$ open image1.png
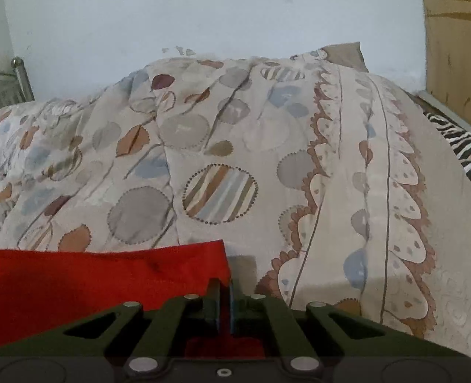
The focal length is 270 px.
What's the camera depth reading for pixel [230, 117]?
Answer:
It's about 37.7 cm away.
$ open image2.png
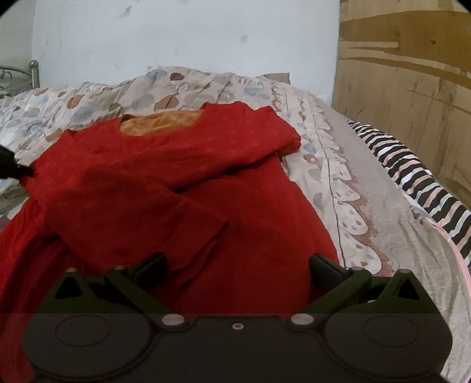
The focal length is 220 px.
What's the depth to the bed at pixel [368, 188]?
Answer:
25.4 cm.
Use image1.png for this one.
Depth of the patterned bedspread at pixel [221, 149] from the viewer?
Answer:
Its depth is about 33.4 cm.
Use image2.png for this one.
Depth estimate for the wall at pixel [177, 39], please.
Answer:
Roughly 104.5 cm from the viewpoint.
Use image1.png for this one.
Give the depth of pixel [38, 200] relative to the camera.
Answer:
The camera is 34.5 cm from pixel [38, 200].
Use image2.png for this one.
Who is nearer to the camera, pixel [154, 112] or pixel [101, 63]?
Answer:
Pixel [154, 112].
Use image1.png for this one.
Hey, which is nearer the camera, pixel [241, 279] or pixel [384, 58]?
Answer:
Pixel [241, 279], I think.
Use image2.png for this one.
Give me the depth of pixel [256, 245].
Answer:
Looks like 14.4 cm.
